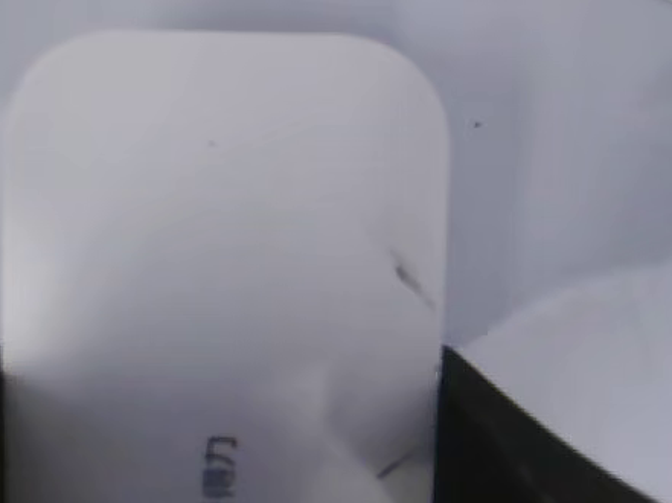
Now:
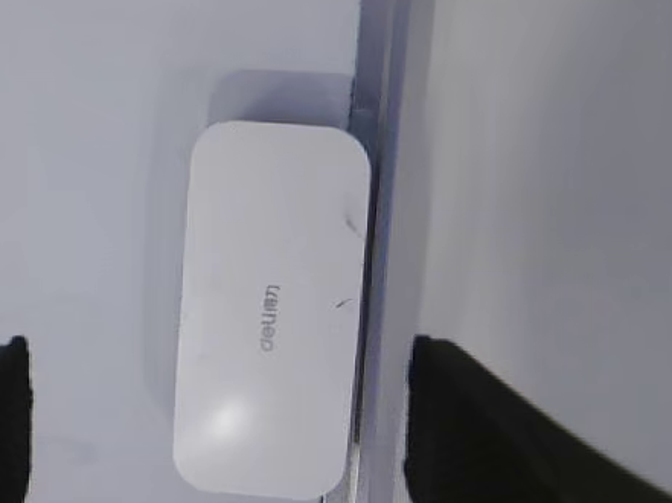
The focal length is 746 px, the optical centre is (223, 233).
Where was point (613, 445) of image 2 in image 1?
out of view
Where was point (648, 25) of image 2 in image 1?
out of view
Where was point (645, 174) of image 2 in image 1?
out of view
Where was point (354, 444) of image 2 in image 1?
out of view
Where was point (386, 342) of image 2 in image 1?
out of view
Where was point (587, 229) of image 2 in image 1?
out of view
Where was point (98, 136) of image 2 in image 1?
out of view
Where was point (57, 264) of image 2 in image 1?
out of view
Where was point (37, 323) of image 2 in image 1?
out of view
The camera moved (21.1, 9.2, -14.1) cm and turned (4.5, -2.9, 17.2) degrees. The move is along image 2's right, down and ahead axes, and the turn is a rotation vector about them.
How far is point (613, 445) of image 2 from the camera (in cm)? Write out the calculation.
In image 1: out of view, so can't triangulate
Depth ≈ 29.7 cm
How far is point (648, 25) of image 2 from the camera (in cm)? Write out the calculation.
In image 1: out of view, so can't triangulate
Depth ≈ 27.2 cm
